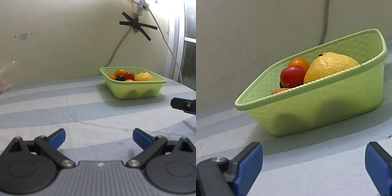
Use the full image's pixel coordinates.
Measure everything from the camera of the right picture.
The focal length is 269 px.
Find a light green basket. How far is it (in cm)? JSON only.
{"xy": [329, 101], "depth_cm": 25.7}
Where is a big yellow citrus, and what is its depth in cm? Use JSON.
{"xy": [331, 66], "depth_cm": 26.1}
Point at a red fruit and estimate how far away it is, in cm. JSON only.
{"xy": [292, 75], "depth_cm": 30.2}
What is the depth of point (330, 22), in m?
0.506
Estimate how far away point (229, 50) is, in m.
0.538
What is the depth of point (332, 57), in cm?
27.0
